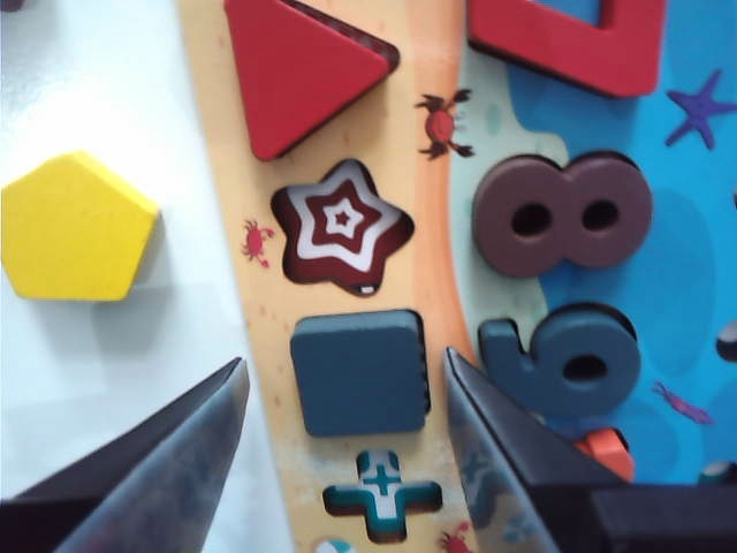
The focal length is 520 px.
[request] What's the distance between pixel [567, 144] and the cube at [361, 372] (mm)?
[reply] 73 mm
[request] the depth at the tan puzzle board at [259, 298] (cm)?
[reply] 13.6 cm
